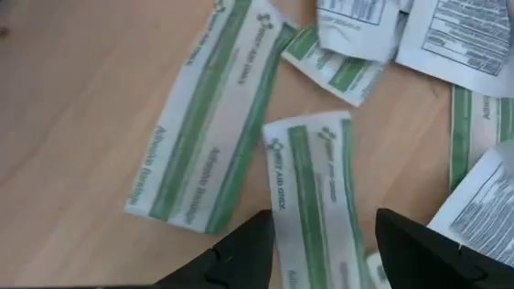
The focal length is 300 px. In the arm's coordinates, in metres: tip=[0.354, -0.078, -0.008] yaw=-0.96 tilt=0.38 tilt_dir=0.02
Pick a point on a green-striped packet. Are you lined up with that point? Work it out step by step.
Green-striped packet: pixel (307, 141)
Where the gripper would land: (322, 219)
Offset right in the picture ≈ -0.007 m
Offset up in the picture ≈ 0.028 m
Picture right, in the arm's axes = (cos(yaw), sin(yaw)) = (cos(-0.96), sin(-0.96)) = (0.574, -0.819)
Picture up, in the arm's axes = (-sin(yaw), cos(yaw)) = (0.819, 0.574)
Move = offset right × picture right + offset up × picture up = -0.007 × (0.574, -0.819) + 0.028 × (0.819, 0.574) = (0.019, 0.022) m
Goal = tip + move = (0.354, -0.078) + (0.019, 0.022) = (0.373, -0.056) m
Length of the move = √(0.019² + 0.022²) = 0.029 m
Lined up (within 0.02 m)? 0.029 ≥ 0.02, so no
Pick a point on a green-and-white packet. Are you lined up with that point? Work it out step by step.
Green-and-white packet: pixel (488, 118)
Where the gripper would land: (322, 219)
Offset right in the picture ≈ 0.065 m
Offset up in the picture ≈ 0.037 m
Picture right, in the arm's axes = (cos(yaw), sin(yaw)) = (cos(-0.96), sin(-0.96)) = (0.574, -0.819)
Picture up, in the arm's axes = (-sin(yaw), cos(yaw)) = (0.819, 0.574)
Move = offset right × picture right + offset up × picture up = 0.065 × (0.574, -0.819) + 0.037 × (0.819, 0.574) = (0.068, -0.032) m
Goal = tip + move = (0.354, -0.078) + (0.068, -0.032) = (0.422, -0.110) m
Length of the move = √(0.068² + (-0.032)²) = 0.075 m
Lined up (within 0.02 m)? 0.075 ≥ 0.02, so no
